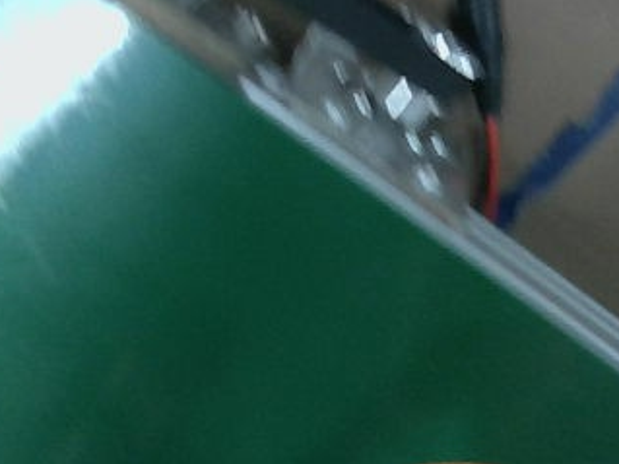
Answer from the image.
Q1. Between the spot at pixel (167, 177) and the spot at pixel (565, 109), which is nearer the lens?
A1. the spot at pixel (167, 177)

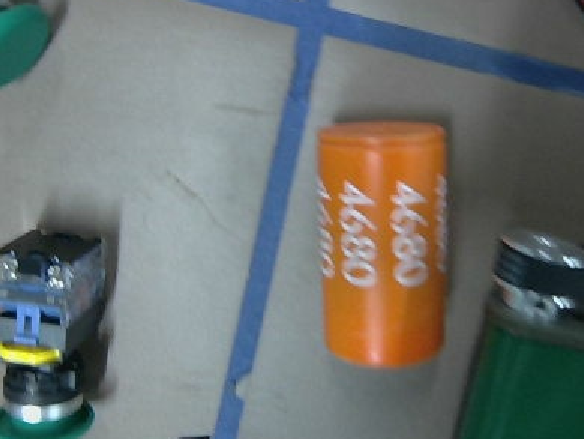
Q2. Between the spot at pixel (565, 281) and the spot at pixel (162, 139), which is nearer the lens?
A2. the spot at pixel (565, 281)

